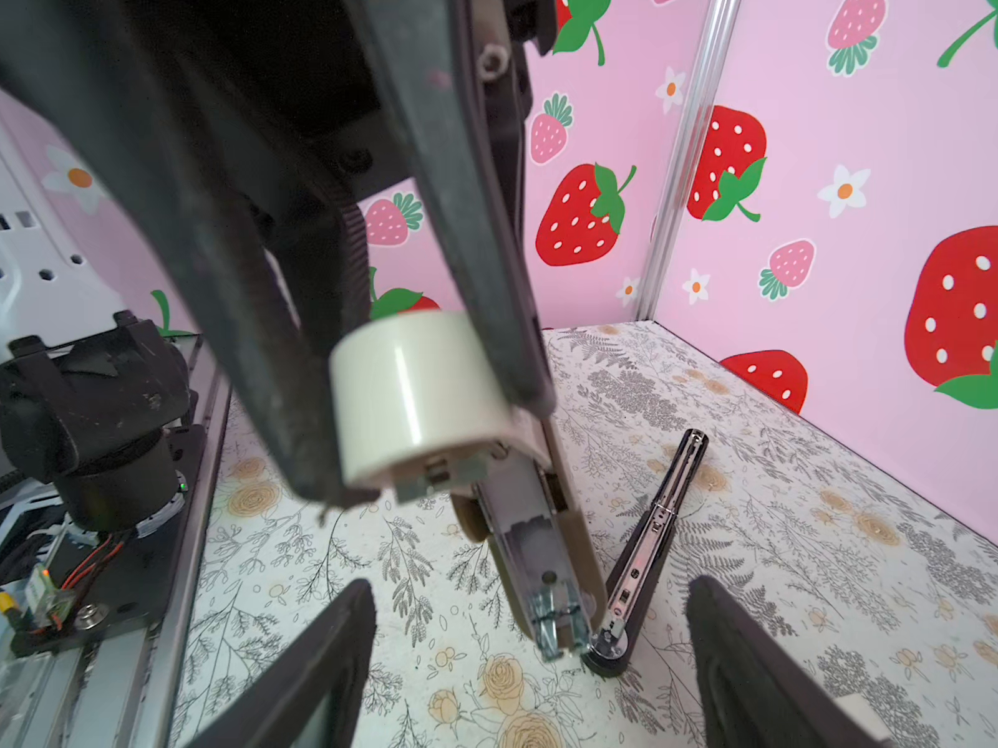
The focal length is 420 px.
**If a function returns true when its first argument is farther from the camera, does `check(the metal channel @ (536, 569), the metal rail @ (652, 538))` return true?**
No

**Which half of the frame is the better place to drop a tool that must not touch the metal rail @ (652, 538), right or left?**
Left

